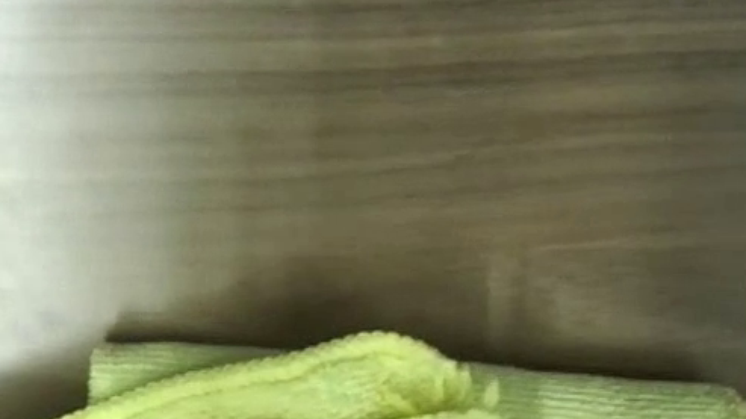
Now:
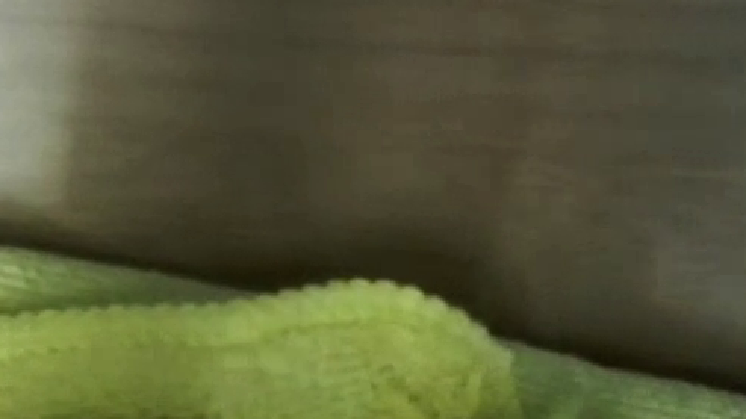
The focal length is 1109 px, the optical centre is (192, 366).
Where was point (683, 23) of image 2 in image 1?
[540, 164]
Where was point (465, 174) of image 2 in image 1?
[430, 266]
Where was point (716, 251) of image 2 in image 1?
[598, 293]
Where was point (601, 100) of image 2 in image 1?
[503, 213]
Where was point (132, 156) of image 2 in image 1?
[231, 280]
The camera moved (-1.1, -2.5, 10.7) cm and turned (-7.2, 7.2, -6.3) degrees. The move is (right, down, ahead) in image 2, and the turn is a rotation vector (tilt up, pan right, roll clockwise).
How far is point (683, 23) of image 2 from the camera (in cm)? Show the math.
Match in image 1: (540, 164)
Lens distortion: small
Without the rotation = (540, 164) rotated by (7.2, -7.2, 6.3) degrees = (427, 57)
Parallax in x = 427 - 683 = -256 px
Pixels from centre = 427 - 192 = 235 px
Depth = (focal length × move right - pixels from centre × move ahead) / parallax = (1109 × (-1.1) - 235 × 10.7) / (-256) = (-1219.9 - 2514.5) / (-256) = -3734.4 / (-256) = 14.6 cm
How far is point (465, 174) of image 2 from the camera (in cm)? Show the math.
Match in image 1: (430, 266)
Lens distortion: small
Without the rotation = (430, 266) rotated by (7.2, -7.2, 6.3) degrees = (307, 146)
Parallax in x = 307 - 465 = -158 px
Pixels from centre = 307 - 192 = 115 px
Depth = (focal length × move right - pixels from centre × move ahead) / parallax = (1109 × (-1.1) - 115 × 10.7) / (-158) = (-1219.9 - 1230.5) / (-158) = -2450.4 / (-158) = 15.5 cm
